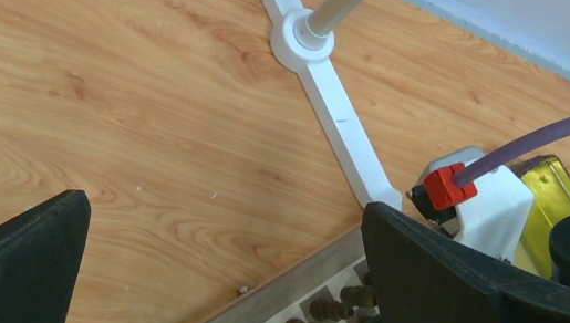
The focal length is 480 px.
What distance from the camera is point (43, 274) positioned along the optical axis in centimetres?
11.0

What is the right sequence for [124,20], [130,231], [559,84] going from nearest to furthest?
[130,231], [124,20], [559,84]

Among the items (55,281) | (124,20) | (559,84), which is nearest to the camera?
(55,281)

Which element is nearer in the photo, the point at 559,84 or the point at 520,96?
the point at 520,96

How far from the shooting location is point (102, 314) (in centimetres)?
34.0

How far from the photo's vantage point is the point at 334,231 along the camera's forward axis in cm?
44.9

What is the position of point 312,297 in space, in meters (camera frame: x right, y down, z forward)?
(0.021, 0.109, 0.394)

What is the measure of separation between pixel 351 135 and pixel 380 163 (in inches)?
1.51

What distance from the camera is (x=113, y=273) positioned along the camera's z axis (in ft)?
1.151

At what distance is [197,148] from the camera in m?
0.407

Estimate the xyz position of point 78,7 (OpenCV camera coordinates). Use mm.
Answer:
(-178, -133, 389)

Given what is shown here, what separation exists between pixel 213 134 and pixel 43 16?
17.4 centimetres

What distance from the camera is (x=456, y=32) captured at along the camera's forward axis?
1.960 ft

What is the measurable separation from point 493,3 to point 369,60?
197 mm

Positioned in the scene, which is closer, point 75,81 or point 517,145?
point 517,145

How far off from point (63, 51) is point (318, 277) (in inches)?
11.08

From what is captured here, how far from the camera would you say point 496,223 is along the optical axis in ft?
0.858

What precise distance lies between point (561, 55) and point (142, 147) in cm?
57.1

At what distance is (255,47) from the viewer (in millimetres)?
461

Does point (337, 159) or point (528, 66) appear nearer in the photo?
point (337, 159)

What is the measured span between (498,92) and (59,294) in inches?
23.12

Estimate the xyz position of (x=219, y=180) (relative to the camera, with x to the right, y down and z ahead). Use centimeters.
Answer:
(-5.7, 1.7, 40.9)

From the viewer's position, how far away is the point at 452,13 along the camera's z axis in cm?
60.2
